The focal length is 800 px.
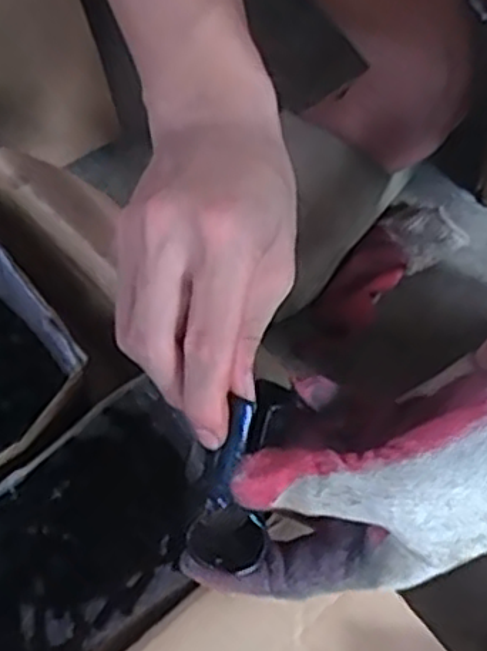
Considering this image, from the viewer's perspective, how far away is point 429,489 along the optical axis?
0.298m

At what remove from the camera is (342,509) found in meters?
0.306

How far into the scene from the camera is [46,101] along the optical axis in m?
0.577

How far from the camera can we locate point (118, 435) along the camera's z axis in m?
0.529

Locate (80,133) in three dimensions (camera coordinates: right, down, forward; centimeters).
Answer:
(-12.4, -14.5, 60.5)

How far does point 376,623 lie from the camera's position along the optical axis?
0.383 meters

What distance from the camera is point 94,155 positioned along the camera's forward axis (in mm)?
634

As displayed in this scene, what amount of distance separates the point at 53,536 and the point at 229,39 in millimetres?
319

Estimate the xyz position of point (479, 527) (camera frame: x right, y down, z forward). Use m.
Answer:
(0.087, 0.076, 0.306)

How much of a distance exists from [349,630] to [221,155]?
0.741 ft

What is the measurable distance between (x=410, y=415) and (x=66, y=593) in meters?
0.264

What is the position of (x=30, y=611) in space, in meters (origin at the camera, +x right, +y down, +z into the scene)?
(-0.132, 0.178, 0.481)

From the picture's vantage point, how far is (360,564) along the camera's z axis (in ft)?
1.102

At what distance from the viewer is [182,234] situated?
0.306m

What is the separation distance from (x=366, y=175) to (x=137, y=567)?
0.307m

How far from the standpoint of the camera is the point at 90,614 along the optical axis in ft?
1.592
